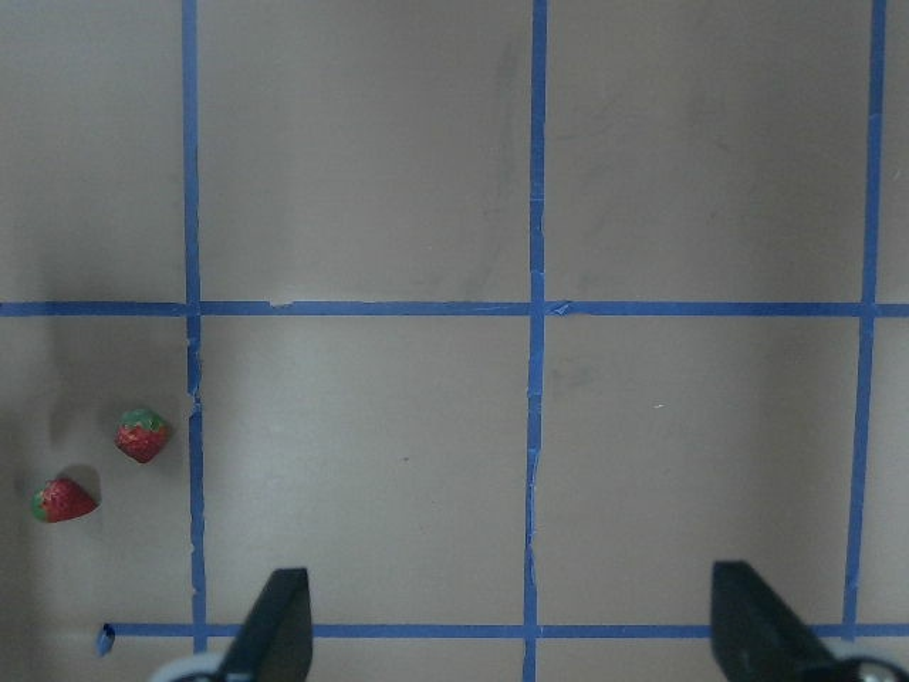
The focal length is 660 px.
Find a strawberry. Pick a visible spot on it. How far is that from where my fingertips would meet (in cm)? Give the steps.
Where the fingertips would meet: pixel (506, 580), depth: about 16.0 cm
Strawberry: pixel (61, 500), depth: about 44.8 cm
Forward = object depth - fingertip depth = 44.8 - 16.0 = 28.8 cm
Right of the fingertips: about -28.2 cm
Down from the fingertips: about 5.0 cm
Total distance = sqrt(forward^2 + right^2 + down^2) = sqrt(28.8^2 + (-28.2)^2 + 5.0^2) = 40.6 cm
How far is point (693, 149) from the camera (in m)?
0.458
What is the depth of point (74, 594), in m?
0.479
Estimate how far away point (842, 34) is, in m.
0.452
